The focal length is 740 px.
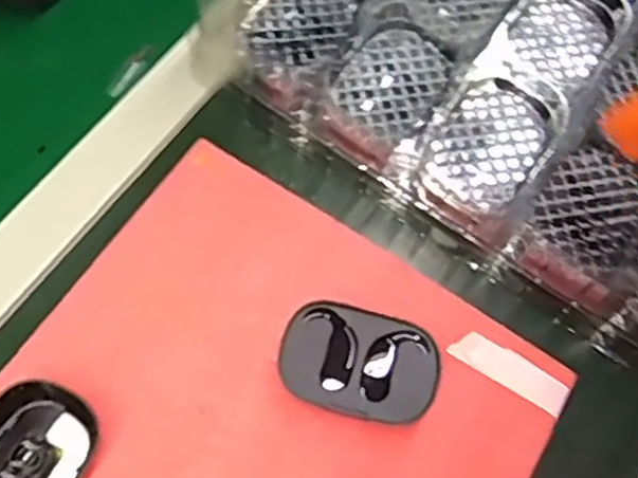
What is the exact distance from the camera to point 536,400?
0.429 m

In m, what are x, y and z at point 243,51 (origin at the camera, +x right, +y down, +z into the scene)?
(-0.047, -0.118, 0.463)

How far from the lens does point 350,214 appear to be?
483mm

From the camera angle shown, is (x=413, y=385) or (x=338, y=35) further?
(x=338, y=35)

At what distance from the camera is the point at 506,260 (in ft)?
1.434

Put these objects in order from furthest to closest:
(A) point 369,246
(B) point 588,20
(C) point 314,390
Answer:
1. (B) point 588,20
2. (A) point 369,246
3. (C) point 314,390

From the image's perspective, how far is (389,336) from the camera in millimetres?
426

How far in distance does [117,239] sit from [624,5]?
362mm

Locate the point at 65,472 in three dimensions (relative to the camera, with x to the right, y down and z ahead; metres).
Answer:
(-0.126, 0.116, 0.388)

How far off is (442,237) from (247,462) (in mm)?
173

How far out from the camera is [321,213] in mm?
454

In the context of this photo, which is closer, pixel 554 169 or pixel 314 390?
pixel 314 390

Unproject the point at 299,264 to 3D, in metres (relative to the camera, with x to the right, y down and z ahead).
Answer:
(-0.011, 0.015, 0.442)

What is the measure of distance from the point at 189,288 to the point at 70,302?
0.214 feet

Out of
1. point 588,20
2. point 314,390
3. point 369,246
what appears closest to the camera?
point 314,390

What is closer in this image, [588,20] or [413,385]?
[413,385]

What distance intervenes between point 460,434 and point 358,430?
0.191 feet

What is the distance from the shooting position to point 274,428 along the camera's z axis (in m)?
0.412

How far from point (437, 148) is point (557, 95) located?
86 millimetres

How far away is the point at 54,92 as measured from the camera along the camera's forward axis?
1.630ft

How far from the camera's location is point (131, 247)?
44.4 centimetres

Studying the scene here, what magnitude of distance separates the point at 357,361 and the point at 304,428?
0.046 meters

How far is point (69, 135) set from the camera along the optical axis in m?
0.488
